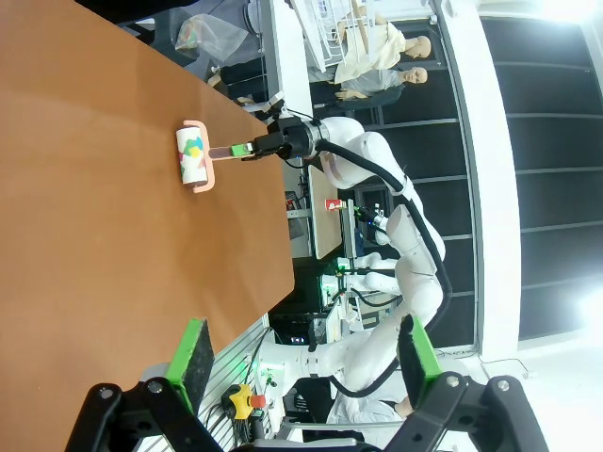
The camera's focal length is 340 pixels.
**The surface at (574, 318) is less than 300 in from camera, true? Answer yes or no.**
Yes.

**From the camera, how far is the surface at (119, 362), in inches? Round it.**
15 in.

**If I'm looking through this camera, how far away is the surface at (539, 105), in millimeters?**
2924 mm.

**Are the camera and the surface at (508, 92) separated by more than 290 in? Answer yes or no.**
No.

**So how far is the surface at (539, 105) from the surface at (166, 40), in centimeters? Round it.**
367 cm.

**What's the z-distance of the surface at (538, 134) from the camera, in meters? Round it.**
2.96 m.

